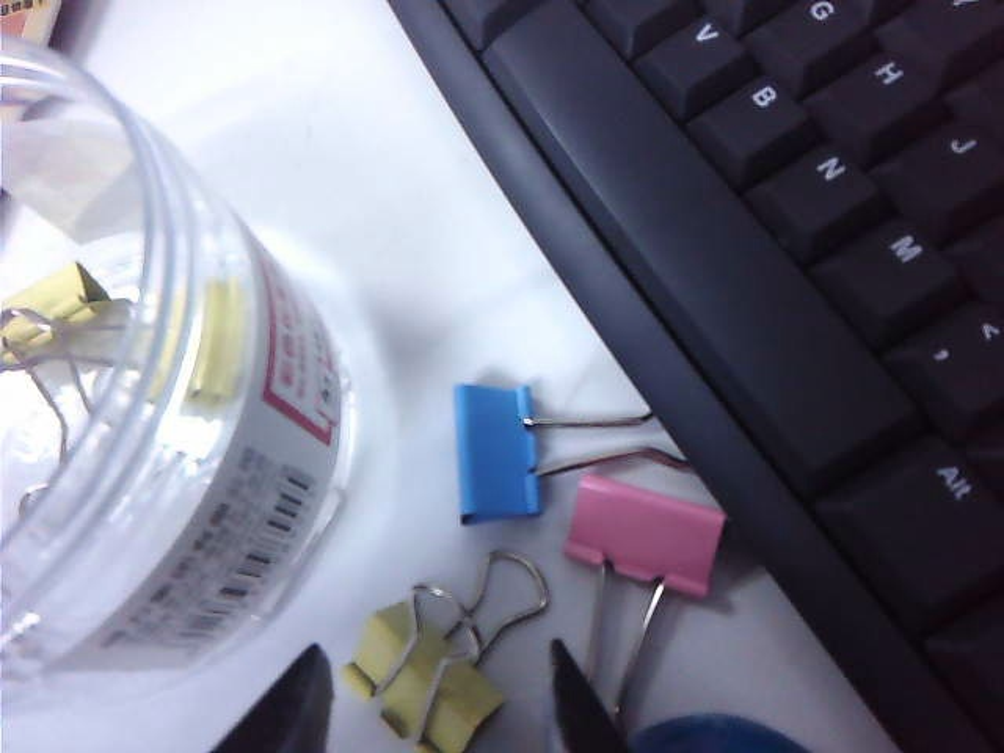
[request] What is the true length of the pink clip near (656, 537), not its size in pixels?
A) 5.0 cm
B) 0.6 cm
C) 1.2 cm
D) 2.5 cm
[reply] D) 2.5 cm
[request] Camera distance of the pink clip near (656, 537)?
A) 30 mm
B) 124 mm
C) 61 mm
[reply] B) 124 mm
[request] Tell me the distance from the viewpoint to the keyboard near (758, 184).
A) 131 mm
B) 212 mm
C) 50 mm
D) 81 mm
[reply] A) 131 mm
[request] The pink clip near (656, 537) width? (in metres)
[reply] 0.015 m
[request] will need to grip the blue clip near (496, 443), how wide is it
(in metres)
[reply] 0.015 m
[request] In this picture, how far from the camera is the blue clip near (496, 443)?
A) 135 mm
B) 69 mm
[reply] A) 135 mm
